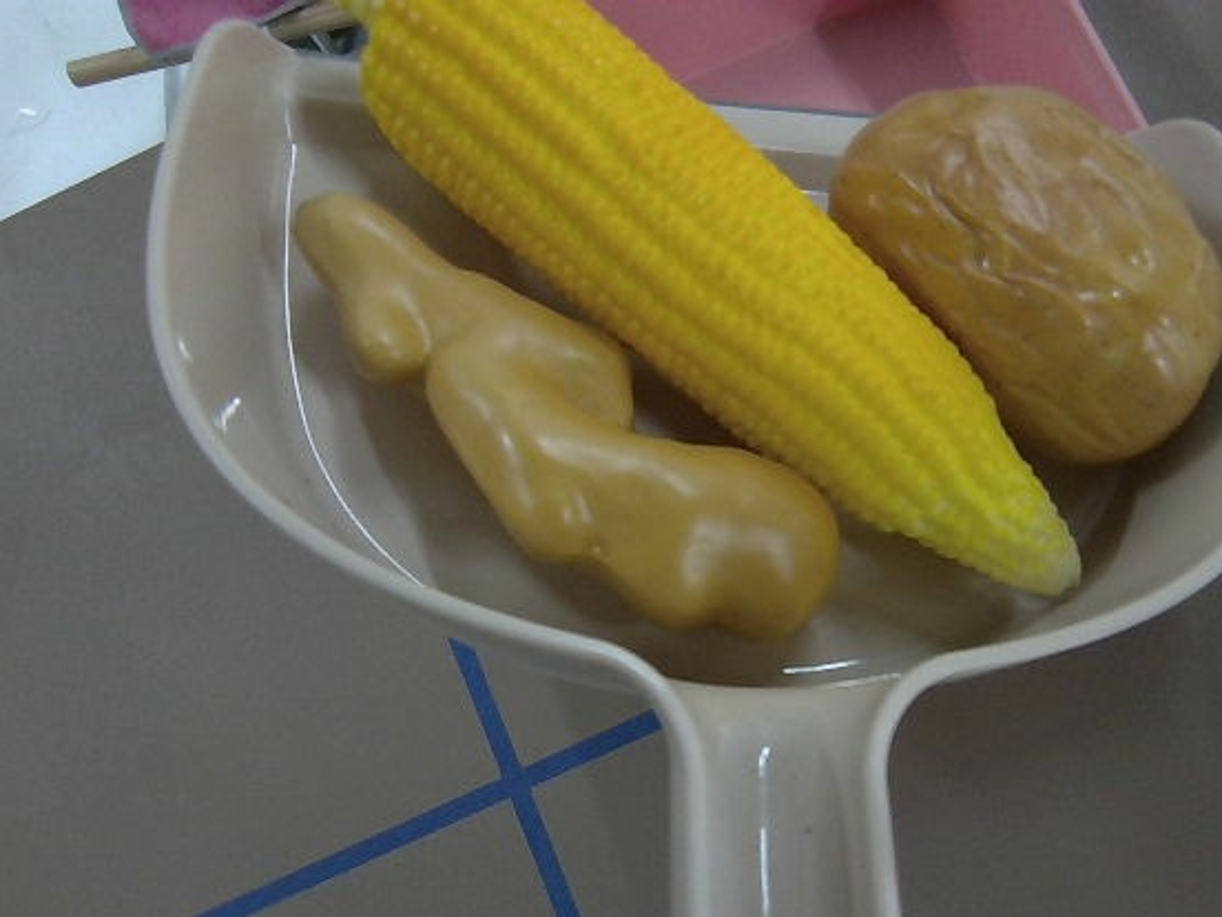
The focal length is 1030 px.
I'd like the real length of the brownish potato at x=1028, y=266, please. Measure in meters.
0.078 m, roughly.
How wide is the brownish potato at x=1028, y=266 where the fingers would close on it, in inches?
That'd be about 2.0 in.
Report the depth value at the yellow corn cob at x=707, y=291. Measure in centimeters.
About 18.0 cm.
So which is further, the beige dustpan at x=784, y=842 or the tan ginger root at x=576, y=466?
Probably the tan ginger root.
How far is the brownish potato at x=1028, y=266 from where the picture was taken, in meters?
Approximately 0.182 m.
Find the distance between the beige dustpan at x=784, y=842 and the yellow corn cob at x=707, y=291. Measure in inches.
3.7 in or so.
